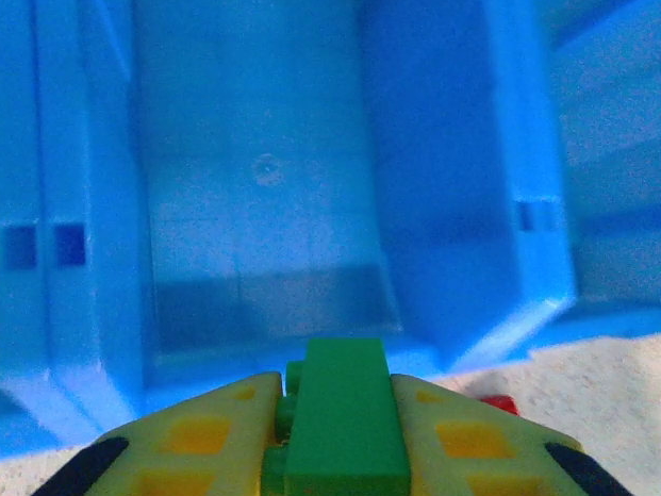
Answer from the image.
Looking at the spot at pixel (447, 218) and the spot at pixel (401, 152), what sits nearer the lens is the spot at pixel (447, 218).
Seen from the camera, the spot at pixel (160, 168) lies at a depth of 21.1 centimeters.
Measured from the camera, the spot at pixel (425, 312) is 20.0 centimeters away.
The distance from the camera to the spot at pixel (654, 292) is 24.2 centimeters.
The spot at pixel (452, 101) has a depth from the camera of 17.0 centimeters.
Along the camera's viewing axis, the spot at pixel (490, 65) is 14.8 centimeters out.
